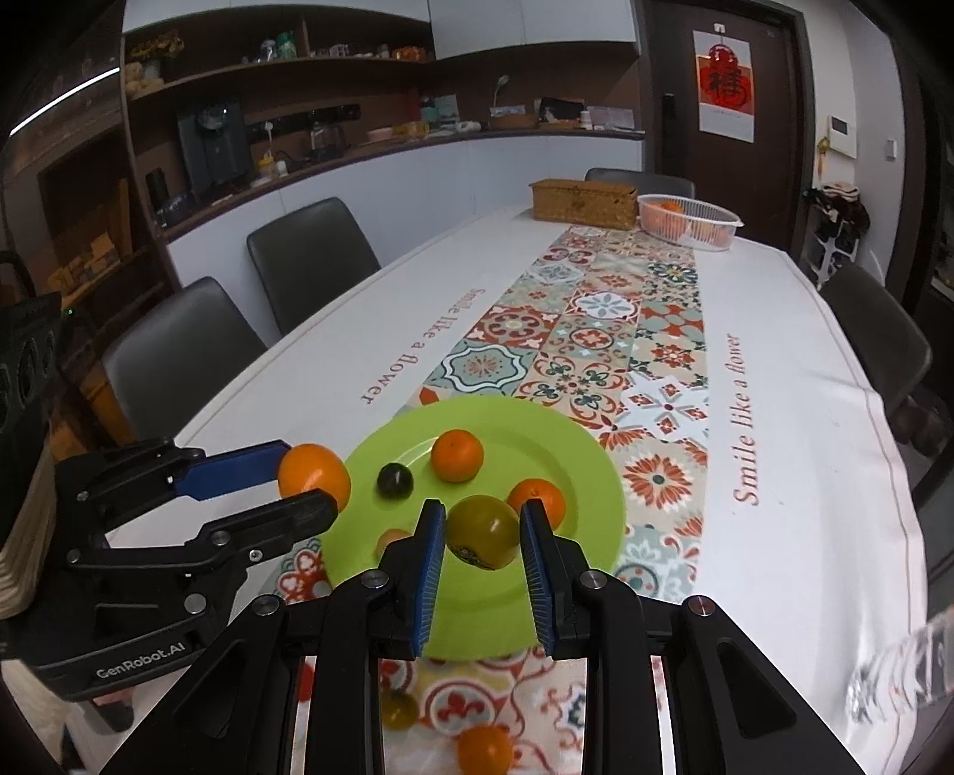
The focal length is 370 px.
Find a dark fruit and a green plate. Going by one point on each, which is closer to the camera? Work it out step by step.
Dark fruit: at (395, 480), depth ≈ 26.6 cm
Green plate: at (482, 614), depth ≈ 19.8 cm
Depths: 19.8 < 26.6
Closer to the camera: green plate
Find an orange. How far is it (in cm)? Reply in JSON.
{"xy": [309, 467], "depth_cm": 13.9}
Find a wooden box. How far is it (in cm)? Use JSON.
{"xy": [591, 202], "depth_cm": 74.5}
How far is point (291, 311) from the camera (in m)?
0.893
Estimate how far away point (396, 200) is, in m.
1.258
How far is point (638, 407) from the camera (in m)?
0.329
